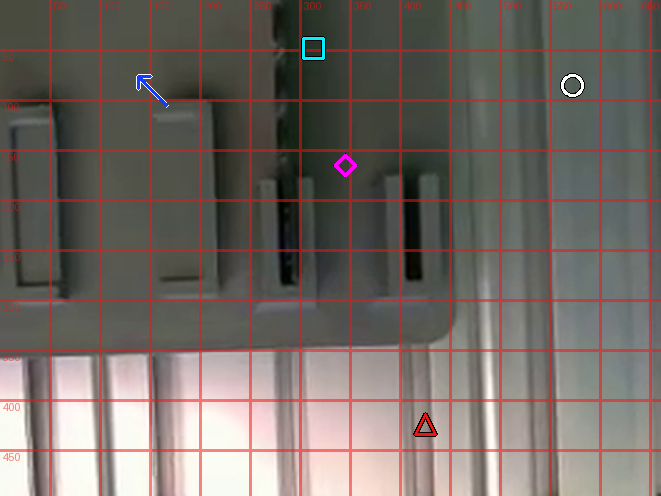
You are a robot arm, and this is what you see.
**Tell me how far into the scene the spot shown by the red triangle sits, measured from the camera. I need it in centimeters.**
The spot shown by the red triangle sits about 31.7 centimeters away.

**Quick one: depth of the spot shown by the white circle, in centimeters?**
Estimated at 32.2 centimeters.

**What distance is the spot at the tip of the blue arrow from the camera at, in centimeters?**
That's 30.6 centimeters.

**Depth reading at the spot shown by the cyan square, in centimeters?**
It's roughly 31.1 centimeters from the lens.

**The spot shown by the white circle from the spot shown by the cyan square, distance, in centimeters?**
Roughly 8.2 centimeters in a straight line.

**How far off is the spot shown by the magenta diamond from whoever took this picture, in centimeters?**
The depth is 30.9 centimeters.

